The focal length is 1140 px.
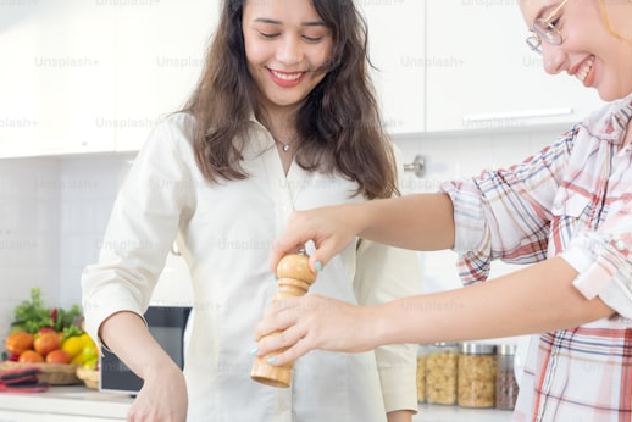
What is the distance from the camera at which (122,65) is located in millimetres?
3818

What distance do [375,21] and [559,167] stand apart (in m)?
1.80

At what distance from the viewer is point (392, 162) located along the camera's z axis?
182 centimetres

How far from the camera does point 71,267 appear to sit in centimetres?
434

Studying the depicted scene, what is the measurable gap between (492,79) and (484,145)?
0.38 m

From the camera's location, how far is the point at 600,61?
1.41 m

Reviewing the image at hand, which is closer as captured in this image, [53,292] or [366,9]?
[366,9]

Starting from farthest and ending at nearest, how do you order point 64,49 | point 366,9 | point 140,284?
point 64,49 > point 366,9 > point 140,284

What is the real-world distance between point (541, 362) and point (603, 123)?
12.7 inches

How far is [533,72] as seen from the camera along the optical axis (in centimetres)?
305

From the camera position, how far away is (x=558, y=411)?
54.1 inches

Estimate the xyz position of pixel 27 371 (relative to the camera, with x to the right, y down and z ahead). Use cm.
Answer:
(-96, 54, 377)

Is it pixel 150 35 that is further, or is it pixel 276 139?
pixel 150 35

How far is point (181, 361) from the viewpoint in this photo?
3346 millimetres

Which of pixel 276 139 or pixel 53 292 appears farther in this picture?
pixel 53 292

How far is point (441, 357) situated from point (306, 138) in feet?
5.40

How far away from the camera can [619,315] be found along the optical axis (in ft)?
3.90

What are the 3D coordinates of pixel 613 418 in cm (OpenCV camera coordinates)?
(35, 24, 132)

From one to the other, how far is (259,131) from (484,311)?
24.6 inches

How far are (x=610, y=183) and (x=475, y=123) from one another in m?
1.73

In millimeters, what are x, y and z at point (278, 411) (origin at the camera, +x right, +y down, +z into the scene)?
(-53, 285, 1600)

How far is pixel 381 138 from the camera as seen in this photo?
1.79 metres

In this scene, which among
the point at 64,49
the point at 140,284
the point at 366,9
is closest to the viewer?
the point at 140,284
